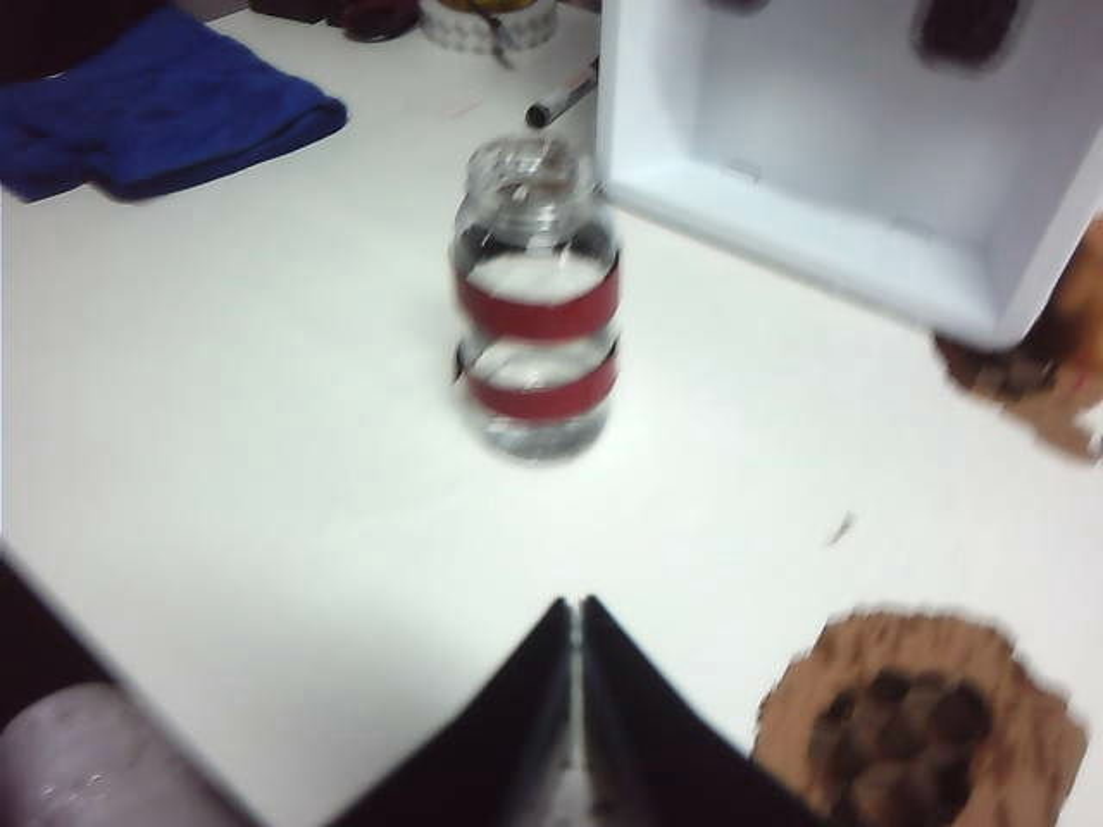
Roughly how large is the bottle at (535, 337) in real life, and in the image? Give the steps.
Real size ≈ 13.0 cm
Opposite edges: (535, 136), (535, 459)
Apparent size = 459 - 136 = 323 px
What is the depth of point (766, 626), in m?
0.29
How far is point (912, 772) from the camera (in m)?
0.25
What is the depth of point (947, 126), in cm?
37.5
